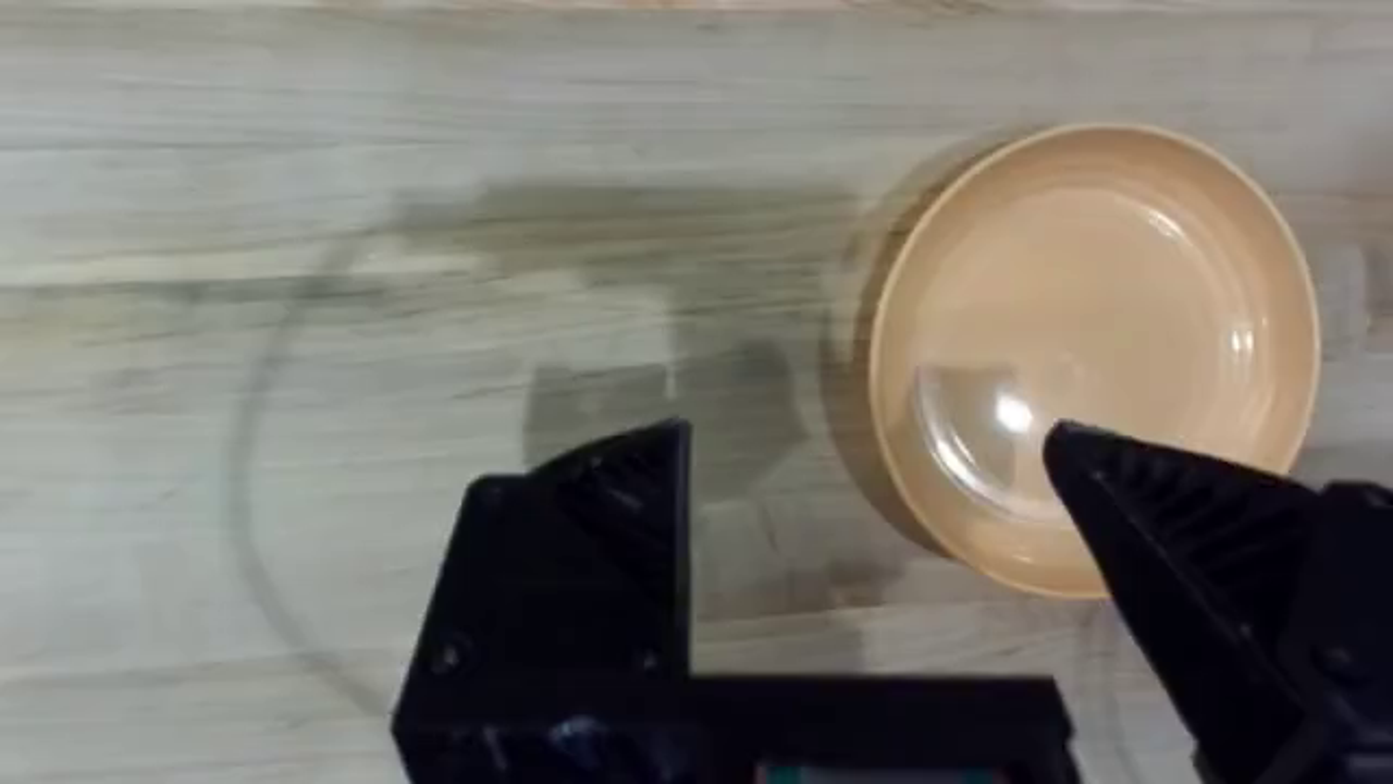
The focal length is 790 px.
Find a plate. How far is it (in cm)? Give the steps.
Position in the image: (1100, 301)
Edge pixels: (893, 480), (1278, 214)
Apparent size = sqrt((1278 - 893)**2 + (480 - 214)**2) = 468 px
True size ~ 19.5 cm
Distance = focal length * true size / apparent size = 790 * 19.5 / 468 = 32.9 cm
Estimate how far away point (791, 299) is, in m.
0.312
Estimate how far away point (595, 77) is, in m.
0.303
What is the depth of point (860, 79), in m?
0.313
